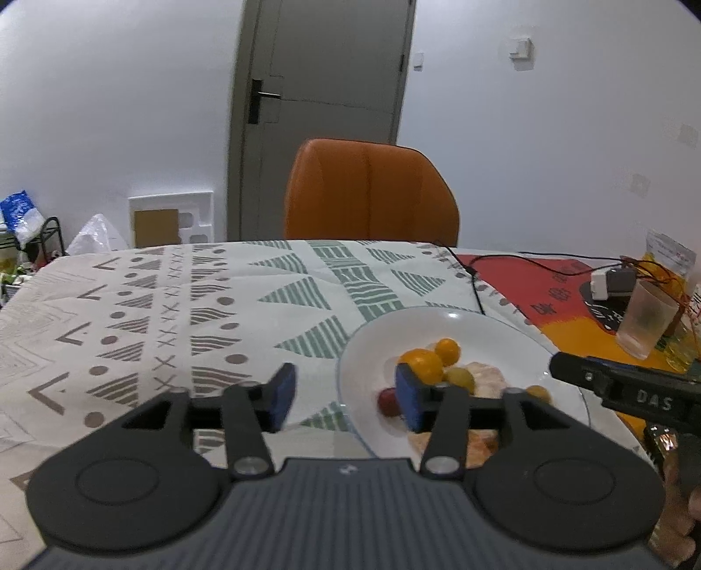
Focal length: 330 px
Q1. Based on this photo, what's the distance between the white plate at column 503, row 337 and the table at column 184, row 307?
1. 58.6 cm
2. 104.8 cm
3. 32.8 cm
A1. 3

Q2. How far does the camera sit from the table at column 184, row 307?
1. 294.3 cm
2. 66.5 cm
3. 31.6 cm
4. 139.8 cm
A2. 3

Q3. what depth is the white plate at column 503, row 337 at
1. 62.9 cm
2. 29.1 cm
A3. 2

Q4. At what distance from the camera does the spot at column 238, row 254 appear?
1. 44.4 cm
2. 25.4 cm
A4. 1

